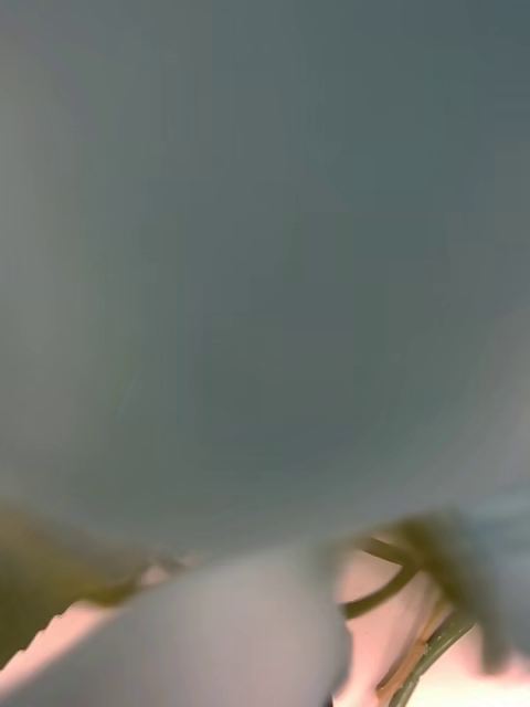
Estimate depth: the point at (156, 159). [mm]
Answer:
84
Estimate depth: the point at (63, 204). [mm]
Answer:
84
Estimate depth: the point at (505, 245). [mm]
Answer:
101
